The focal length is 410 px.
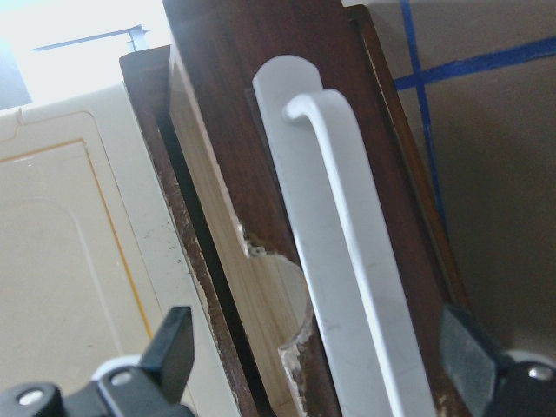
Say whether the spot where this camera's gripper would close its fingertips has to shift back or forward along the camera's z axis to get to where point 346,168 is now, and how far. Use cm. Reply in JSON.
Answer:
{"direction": "back", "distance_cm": 2.1}

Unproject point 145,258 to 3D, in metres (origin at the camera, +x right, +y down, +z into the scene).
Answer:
(-0.099, 0.036, 0.288)

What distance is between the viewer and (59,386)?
0.271 m

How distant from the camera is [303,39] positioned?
0.174 meters

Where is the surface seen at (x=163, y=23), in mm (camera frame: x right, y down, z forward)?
(-49, -74, 164)

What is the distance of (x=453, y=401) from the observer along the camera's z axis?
0.676ft

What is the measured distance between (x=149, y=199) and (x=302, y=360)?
177mm

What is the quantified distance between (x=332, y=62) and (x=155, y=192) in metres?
0.170

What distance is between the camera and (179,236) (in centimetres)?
28.9

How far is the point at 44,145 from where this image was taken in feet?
0.904

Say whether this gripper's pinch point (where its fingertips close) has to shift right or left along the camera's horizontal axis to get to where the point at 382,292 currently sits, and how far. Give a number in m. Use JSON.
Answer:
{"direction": "right", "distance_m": 0.022}

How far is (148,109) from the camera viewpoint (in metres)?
0.291

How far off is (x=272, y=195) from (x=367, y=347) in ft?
0.238

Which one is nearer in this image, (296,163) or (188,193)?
(296,163)

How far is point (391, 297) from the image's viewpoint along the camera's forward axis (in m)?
0.139

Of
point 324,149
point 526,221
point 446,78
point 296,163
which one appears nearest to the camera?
point 324,149

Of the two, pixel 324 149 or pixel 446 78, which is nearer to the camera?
pixel 324 149

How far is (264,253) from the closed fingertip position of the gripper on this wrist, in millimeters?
28

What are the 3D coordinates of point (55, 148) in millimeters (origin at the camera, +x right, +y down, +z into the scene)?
(-157, -40, 278)

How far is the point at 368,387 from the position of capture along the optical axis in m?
0.164

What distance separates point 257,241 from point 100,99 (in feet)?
0.642

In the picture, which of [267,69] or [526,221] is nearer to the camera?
[267,69]

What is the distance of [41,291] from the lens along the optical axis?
271 millimetres

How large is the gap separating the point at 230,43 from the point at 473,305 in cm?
29.3

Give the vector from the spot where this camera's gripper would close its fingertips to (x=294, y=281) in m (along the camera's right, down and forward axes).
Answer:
(-0.008, -0.007, 0.012)

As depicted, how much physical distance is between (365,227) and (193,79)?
88 millimetres

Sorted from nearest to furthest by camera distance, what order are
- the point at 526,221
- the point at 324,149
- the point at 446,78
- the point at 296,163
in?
1. the point at 324,149
2. the point at 296,163
3. the point at 526,221
4. the point at 446,78
